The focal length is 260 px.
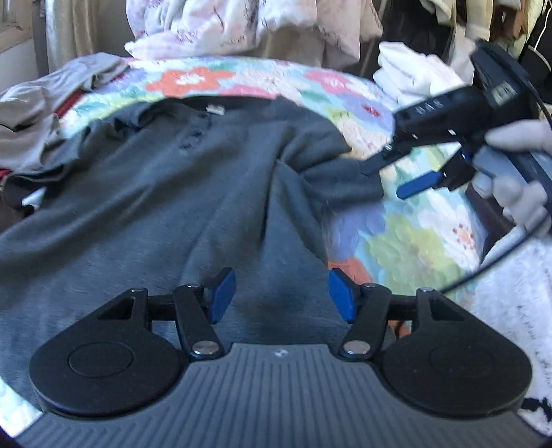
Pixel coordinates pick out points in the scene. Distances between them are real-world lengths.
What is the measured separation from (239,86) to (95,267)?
1.337ft

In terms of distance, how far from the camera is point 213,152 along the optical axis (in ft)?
0.927

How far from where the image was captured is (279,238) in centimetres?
21.9

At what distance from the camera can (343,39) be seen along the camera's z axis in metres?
0.694

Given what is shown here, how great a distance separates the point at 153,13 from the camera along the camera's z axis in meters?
0.602

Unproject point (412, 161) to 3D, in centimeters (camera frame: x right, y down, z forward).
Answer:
(22.3, -8.8, 38.7)

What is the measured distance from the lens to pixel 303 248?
0.214 m

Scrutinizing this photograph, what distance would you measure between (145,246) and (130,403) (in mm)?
175

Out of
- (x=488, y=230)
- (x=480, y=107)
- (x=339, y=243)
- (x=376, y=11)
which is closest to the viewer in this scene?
(x=480, y=107)

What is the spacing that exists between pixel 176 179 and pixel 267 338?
0.172 m

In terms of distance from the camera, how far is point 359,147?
375 millimetres

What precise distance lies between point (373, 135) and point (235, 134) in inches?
9.78

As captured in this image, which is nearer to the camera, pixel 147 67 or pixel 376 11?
pixel 147 67

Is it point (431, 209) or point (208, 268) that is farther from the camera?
point (431, 209)

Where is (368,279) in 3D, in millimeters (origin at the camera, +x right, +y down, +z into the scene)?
(81, 59, 219)

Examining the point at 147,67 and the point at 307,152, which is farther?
the point at 147,67

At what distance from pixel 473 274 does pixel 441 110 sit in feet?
0.672

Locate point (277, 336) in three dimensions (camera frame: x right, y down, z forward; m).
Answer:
(-0.001, 0.084, 0.162)

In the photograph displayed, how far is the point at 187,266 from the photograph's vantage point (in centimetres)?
18.7

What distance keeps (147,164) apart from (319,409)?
28.1 centimetres

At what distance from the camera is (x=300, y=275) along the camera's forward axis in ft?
0.647

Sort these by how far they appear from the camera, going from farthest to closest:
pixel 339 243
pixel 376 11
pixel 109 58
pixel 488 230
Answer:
pixel 376 11 > pixel 109 58 > pixel 488 230 > pixel 339 243

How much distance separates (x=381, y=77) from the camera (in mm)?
645
